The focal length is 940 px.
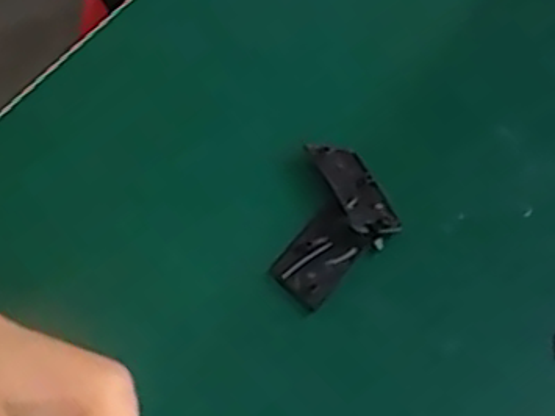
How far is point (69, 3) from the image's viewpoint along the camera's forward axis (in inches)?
52.80

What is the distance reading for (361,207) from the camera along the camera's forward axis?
0.268 metres

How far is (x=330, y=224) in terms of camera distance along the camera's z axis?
263 mm

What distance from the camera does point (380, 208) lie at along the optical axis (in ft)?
0.880
